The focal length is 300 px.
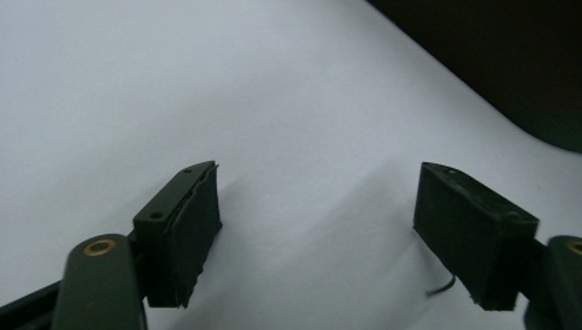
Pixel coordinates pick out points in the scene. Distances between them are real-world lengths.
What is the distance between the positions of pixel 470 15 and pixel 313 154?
0.084m

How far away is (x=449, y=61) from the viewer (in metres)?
0.138

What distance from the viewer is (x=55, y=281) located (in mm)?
86

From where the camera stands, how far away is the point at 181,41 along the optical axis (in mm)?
143

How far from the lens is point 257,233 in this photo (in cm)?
10.8

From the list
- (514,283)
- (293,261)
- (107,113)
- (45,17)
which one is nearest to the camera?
(514,283)

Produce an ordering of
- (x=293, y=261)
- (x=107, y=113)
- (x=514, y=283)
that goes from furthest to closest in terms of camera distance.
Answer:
(x=107, y=113), (x=293, y=261), (x=514, y=283)

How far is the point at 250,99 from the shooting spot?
13.1 cm

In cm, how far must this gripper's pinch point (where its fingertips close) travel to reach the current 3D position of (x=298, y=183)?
0.7

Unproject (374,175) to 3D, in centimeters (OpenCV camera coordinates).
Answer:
(3.3, 0.4, 11.9)

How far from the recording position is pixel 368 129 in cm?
12.7

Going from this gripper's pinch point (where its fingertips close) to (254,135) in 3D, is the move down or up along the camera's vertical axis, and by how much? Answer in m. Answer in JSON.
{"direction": "up", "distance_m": 0.020}

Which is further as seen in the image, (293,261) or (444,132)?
(444,132)

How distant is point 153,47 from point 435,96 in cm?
13.4

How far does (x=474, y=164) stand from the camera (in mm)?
123

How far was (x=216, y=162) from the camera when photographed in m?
0.119

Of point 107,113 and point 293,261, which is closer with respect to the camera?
point 293,261

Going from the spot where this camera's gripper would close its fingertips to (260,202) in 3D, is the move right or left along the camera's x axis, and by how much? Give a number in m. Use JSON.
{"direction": "left", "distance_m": 0.021}

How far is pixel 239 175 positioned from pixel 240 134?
0.060 ft

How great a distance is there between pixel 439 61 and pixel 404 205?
0.249 feet

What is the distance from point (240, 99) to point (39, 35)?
4.07 inches

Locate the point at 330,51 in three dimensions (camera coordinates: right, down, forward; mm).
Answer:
(19, -55, 144)

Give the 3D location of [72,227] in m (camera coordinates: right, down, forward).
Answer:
(-0.078, 0.022, 0.105)

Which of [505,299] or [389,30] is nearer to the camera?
[505,299]

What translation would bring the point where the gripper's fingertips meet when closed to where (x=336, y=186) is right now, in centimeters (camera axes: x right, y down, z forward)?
(0.8, 0.1, 0.3)

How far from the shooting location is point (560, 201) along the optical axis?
118mm

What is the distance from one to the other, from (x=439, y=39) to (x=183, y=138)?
0.122m
